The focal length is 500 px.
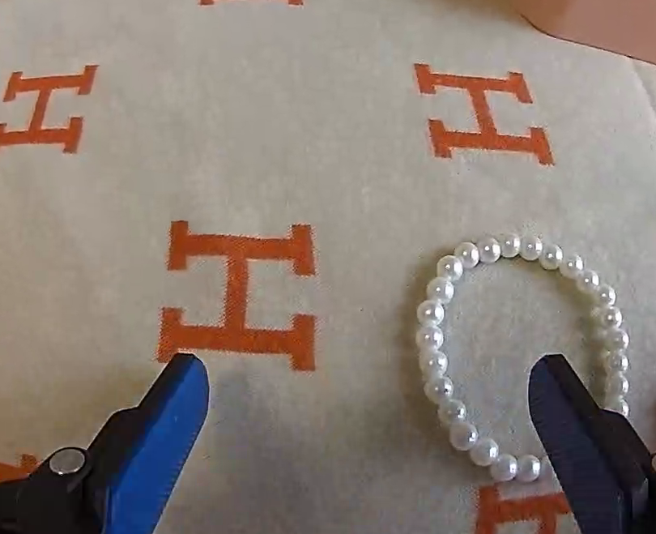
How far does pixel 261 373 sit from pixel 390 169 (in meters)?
0.077

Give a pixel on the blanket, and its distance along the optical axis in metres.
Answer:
(285, 135), 0.165 metres

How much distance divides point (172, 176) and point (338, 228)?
5.8 cm

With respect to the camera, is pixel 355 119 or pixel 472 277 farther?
pixel 355 119

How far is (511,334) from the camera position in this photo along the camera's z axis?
0.460 ft

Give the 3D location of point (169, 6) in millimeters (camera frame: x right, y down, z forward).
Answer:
(-72, -113, 190)

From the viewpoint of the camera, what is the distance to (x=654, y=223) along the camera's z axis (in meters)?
0.154

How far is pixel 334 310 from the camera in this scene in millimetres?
143

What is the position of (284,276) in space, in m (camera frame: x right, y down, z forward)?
(-0.013, 0.003, 0.146)

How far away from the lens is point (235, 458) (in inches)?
5.02

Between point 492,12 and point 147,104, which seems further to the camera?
point 492,12

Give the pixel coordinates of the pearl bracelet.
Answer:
(520, 356)

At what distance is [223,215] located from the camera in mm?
154

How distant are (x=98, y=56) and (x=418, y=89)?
13.3cm

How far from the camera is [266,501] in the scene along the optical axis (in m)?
0.123

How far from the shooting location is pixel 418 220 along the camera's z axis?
153 millimetres

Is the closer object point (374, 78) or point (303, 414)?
point (303, 414)

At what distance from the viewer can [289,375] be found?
0.136 m
